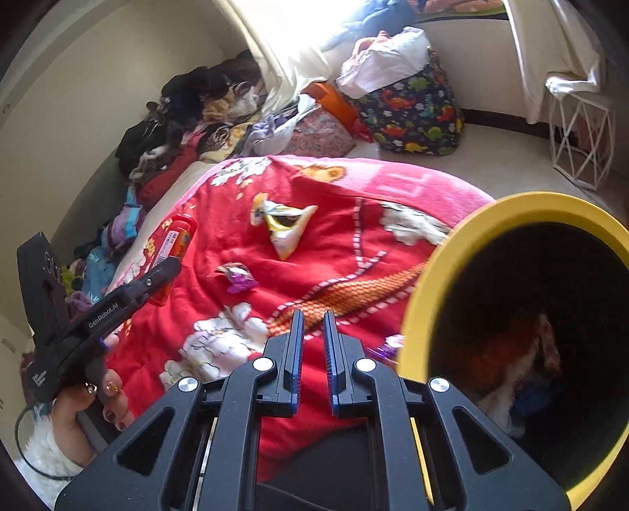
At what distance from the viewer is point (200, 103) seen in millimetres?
1316

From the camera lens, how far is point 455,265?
0.160m

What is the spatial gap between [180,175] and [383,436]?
169.2cm

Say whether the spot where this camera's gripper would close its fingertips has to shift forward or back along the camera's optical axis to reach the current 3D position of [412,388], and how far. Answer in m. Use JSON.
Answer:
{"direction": "back", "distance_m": 0.061}

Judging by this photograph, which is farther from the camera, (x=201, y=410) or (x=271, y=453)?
(x=271, y=453)

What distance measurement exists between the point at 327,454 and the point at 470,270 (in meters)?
0.190

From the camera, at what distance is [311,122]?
4.103 feet

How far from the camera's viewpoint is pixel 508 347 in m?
0.232

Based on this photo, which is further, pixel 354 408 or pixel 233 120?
pixel 233 120

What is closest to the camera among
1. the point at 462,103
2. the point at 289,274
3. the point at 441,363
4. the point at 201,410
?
the point at 201,410

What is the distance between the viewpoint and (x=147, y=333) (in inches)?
12.43

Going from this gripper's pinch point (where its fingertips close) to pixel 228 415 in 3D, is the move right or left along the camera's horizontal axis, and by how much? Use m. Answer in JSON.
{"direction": "left", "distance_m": 0.023}

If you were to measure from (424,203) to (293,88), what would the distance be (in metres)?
1.558

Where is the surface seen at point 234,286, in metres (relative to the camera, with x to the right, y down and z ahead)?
(-0.089, 0.032, 0.262)

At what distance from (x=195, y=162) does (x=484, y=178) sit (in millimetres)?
1700

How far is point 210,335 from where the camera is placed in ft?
0.773

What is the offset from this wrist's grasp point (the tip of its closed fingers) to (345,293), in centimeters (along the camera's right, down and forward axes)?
(2.8, -0.5, 8.5)

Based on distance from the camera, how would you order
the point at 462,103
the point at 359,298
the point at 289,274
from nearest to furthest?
the point at 359,298 < the point at 289,274 < the point at 462,103

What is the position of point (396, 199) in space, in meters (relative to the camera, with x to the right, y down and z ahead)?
(0.090, -0.063, 0.244)

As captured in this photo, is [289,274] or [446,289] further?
[289,274]

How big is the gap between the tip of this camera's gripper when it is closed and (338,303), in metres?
0.089

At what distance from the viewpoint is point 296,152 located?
128.2cm

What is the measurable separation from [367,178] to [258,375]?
0.967 feet

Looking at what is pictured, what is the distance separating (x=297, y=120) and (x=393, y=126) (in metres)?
0.549

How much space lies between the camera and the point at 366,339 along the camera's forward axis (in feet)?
0.626

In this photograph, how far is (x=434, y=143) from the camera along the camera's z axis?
94.6 centimetres

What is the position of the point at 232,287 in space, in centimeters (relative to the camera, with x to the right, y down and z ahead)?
(-9.1, 3.3, 26.3)
